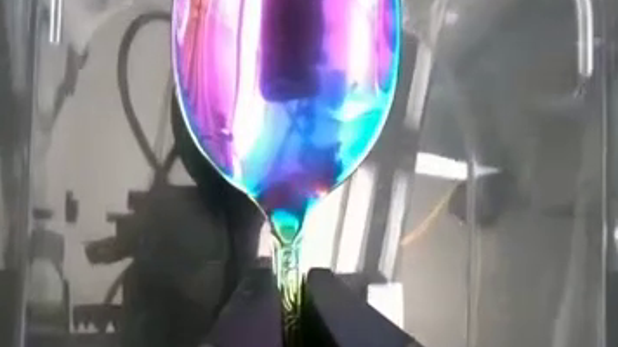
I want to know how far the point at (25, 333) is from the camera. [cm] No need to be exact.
Roughly 12 centimetres.
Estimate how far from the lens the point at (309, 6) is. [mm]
Roughly 92 millimetres.
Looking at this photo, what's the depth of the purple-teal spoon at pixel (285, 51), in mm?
Roughly 92 millimetres.
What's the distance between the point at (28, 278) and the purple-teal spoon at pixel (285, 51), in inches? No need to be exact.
Roughly 3 inches.
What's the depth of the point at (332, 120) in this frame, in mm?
Roughly 95 millimetres.
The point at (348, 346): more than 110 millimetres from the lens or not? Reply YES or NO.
NO.
